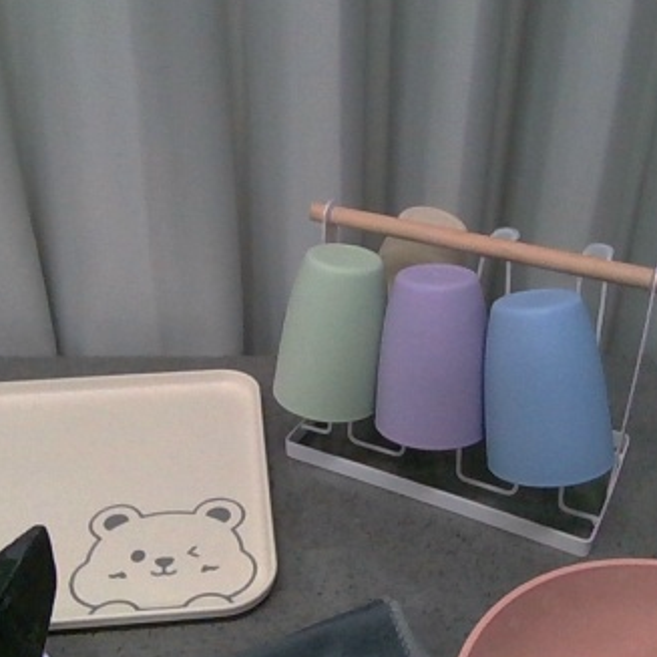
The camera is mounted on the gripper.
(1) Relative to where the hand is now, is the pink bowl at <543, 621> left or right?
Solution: right
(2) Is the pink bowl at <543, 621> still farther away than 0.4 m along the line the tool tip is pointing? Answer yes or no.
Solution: no
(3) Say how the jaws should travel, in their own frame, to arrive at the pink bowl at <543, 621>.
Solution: right 0.103 m, down 0.216 m, forward 0.185 m
